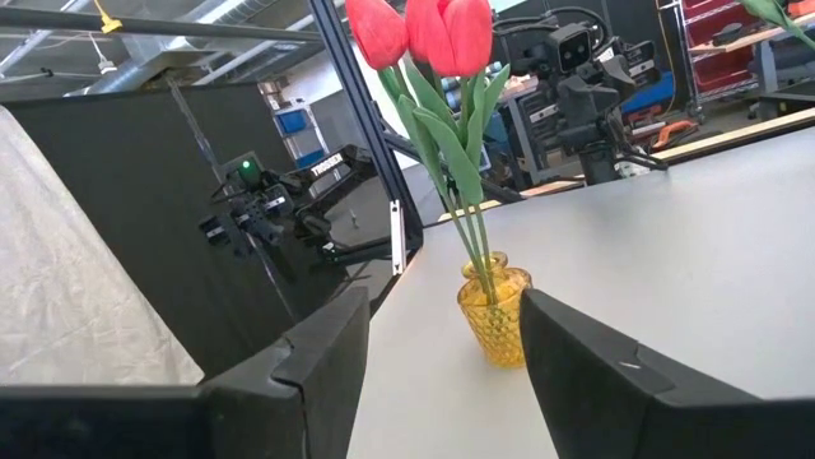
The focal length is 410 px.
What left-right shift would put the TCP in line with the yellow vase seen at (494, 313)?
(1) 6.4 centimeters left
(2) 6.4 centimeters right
2
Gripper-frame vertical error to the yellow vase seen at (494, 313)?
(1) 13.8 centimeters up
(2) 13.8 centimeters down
2
